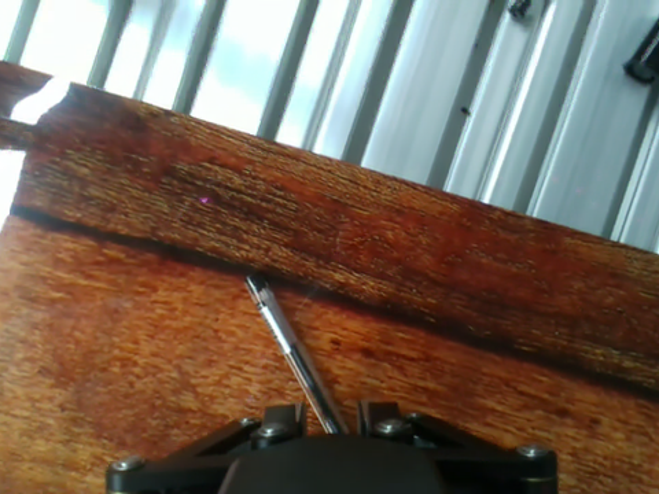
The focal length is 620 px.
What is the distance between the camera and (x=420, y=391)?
274mm

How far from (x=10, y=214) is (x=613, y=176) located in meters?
0.268

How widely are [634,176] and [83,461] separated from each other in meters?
0.275

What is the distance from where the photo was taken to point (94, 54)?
0.280 meters

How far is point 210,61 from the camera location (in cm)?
27.9

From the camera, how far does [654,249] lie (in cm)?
27.1

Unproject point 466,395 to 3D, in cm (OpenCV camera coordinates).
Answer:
(6.0, 6.6, 27.3)

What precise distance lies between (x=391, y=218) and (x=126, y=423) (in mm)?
148

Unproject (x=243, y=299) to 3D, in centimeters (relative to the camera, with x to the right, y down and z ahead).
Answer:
(-3.8, 2.3, 27.6)

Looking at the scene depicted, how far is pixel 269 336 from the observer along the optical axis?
27.6 cm

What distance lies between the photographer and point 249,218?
0.276m

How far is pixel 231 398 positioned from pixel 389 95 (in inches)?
5.99

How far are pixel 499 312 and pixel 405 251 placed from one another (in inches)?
1.92

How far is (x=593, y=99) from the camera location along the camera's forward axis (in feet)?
0.894

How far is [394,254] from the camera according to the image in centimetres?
27.4

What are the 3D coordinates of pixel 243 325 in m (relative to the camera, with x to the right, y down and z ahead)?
(-0.038, 0.035, 0.277)

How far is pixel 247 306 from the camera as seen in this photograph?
0.276 meters
